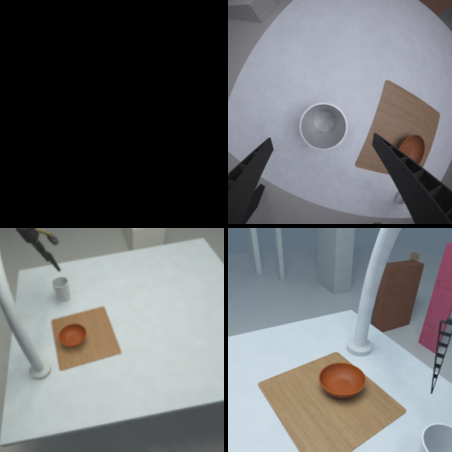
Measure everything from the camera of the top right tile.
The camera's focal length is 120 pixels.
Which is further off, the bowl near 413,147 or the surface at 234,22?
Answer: the surface at 234,22
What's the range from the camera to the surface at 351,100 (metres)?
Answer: roughly 0.320 m
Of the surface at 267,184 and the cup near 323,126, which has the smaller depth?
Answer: the cup near 323,126
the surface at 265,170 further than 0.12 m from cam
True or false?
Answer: true
